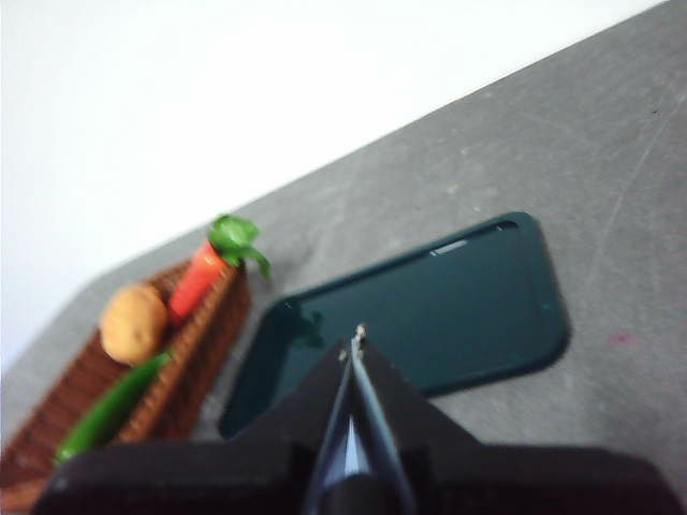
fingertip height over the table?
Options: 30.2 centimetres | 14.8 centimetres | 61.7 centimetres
14.8 centimetres
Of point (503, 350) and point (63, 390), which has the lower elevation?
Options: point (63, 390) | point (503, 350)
point (503, 350)
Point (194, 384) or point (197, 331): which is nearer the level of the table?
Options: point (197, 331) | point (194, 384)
point (194, 384)
